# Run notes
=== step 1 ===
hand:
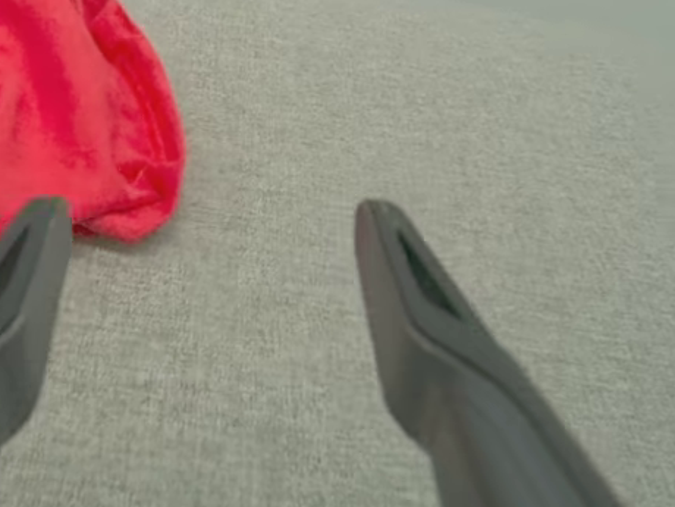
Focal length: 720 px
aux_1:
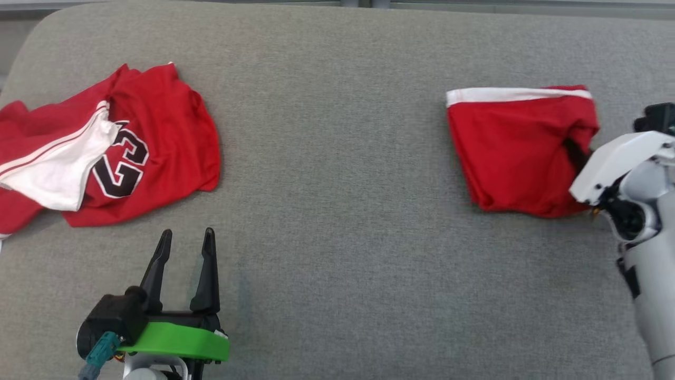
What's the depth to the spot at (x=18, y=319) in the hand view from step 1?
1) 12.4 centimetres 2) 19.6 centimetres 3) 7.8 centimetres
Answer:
3) 7.8 centimetres
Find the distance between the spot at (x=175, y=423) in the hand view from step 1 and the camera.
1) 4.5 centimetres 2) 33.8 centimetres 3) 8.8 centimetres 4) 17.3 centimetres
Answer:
4) 17.3 centimetres
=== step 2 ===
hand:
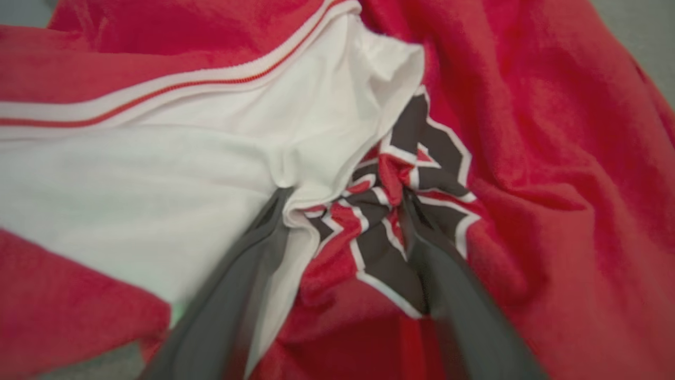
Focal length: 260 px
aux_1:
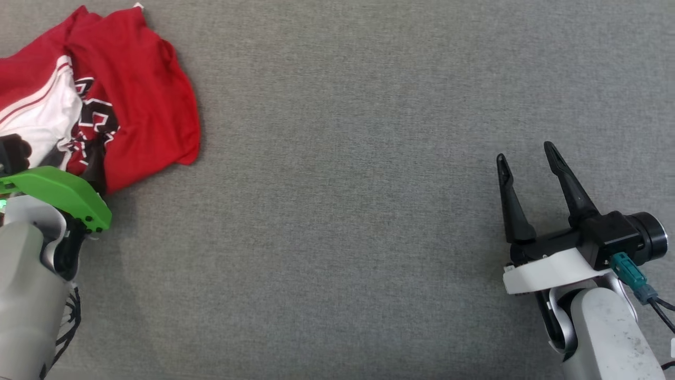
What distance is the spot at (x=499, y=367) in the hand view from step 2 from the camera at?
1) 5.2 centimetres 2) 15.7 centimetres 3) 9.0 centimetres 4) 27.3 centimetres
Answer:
1) 5.2 centimetres
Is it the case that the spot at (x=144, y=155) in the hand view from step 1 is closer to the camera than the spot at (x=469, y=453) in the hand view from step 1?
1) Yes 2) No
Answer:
2) No
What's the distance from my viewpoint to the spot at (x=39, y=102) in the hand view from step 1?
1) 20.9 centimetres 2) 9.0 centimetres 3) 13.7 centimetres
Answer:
1) 20.9 centimetres
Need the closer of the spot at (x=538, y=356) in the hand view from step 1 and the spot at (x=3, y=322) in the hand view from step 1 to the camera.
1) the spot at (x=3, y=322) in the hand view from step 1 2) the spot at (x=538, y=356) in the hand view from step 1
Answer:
1) the spot at (x=3, y=322) in the hand view from step 1
